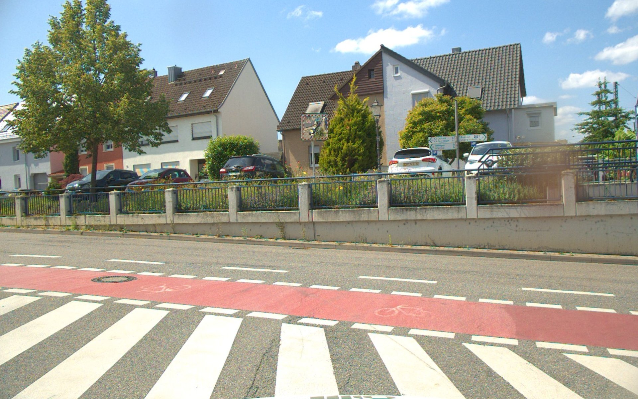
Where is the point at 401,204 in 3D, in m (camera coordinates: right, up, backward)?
(2.36, -0.25, -16.33)

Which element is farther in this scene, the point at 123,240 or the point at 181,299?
the point at 123,240

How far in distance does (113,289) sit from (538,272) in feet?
27.7

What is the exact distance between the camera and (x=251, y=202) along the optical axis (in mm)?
17729

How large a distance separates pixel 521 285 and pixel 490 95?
26866mm

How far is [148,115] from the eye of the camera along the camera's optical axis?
23666 mm

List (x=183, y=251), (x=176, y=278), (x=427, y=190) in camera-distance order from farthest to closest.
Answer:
(x=427, y=190) → (x=183, y=251) → (x=176, y=278)

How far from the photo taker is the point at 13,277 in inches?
376

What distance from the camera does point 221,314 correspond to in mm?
6884

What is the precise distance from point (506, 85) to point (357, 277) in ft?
92.1

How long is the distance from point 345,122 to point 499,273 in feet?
74.4

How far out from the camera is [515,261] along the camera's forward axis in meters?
13.5

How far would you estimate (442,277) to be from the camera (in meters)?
10.4

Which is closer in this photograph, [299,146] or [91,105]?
[91,105]

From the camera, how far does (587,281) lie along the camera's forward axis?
10.5 metres

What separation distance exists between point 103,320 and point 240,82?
4188cm

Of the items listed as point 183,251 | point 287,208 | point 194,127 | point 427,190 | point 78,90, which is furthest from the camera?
point 194,127

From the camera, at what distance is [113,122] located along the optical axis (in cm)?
2182

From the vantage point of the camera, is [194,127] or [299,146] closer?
[299,146]

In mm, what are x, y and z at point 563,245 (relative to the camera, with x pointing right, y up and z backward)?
(6542, -1294, -14698)

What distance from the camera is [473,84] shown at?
35.6 m

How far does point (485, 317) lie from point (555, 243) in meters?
8.70

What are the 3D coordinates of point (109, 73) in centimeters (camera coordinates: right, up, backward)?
(-904, 491, -2257)
